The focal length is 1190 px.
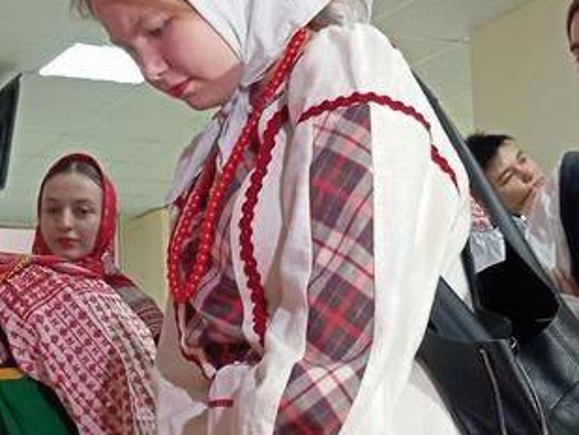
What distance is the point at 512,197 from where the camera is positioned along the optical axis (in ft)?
9.62

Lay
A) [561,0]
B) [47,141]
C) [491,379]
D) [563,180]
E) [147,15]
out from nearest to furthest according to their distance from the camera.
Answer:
[491,379] < [147,15] < [563,180] < [561,0] < [47,141]

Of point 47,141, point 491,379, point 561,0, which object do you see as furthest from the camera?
point 47,141

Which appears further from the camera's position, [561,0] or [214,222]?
[561,0]

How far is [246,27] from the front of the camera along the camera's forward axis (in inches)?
47.7

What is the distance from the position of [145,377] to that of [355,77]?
2.35ft

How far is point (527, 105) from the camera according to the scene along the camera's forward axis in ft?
17.6

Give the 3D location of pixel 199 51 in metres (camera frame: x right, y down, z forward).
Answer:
(-0.09, -0.17, 1.21)

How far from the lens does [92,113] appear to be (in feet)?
23.4

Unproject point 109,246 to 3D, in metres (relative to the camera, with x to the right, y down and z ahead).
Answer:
(-0.40, 0.06, 2.63)

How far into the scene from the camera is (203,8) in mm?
1194

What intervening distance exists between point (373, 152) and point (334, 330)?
164 millimetres

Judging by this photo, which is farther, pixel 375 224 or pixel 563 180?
pixel 563 180

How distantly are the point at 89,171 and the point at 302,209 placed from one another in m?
1.86

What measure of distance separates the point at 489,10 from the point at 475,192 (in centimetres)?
450

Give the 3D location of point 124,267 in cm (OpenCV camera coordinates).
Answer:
(-162, 49, 1168)

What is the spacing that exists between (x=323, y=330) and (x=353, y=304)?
3cm

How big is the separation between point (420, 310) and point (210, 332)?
24 centimetres

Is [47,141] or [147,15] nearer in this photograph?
[147,15]

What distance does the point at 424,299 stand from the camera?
1.04 meters

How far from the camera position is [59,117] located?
7.16 m

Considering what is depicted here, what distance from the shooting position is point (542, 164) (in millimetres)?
5182

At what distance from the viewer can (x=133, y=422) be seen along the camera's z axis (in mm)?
1608
